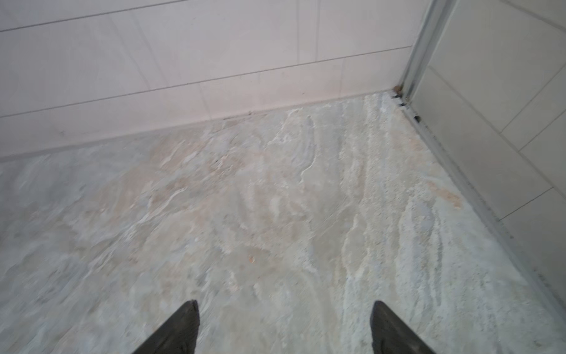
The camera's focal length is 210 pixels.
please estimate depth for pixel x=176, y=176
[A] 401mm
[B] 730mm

[A]

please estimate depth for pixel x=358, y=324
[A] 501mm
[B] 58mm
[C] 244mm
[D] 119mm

[C]

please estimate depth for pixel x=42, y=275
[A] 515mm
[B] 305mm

[B]

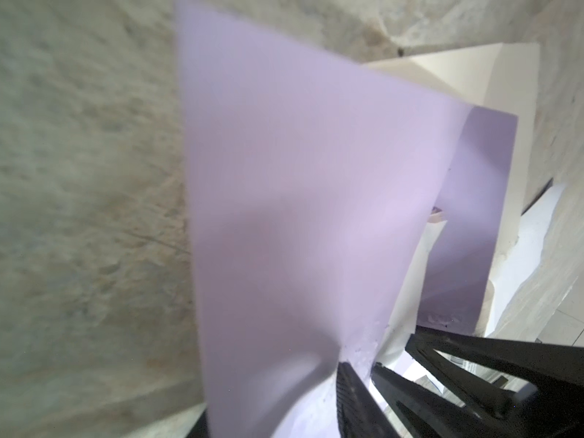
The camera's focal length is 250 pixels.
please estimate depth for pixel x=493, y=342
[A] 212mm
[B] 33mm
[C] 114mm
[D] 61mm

[C]

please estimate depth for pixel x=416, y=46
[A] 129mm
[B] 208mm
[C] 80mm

[C]

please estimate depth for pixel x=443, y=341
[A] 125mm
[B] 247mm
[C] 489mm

[A]

